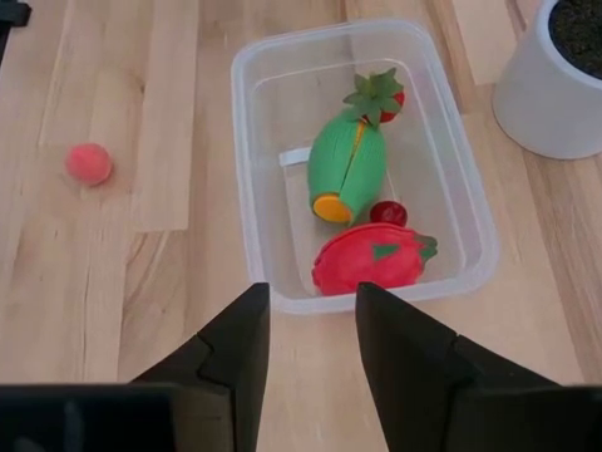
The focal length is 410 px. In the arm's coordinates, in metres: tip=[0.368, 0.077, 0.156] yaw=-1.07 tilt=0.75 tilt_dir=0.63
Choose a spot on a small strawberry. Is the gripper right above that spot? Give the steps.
Small strawberry: at (376, 101)
Going straight down, the gripper lands at: (328, 354)
Gap right in the picture ≈ 0.038 m
Gap up in the picture ≈ 0.153 m
Picture right, in the arm's axes = (cos(yaw), sin(yaw)) = (cos(-1.07), sin(-1.07)) = (0.480, -0.877)
Picture up, in the arm's axes = (-sin(yaw), cos(yaw)) = (0.877, 0.480)
Move = gap right * picture right + gap up * picture up = 0.038 * (0.480, -0.877) + 0.153 * (0.877, 0.480) = (0.152, 0.040) m
Target = tip + move = (0.368, 0.077) + (0.152, 0.040) = (0.520, 0.117) m
Length of the move = sqrt(0.152^2 + 0.040^2) = 0.157 m
Lined up (within 0.02 m)? 0.157 >= 0.02, so no
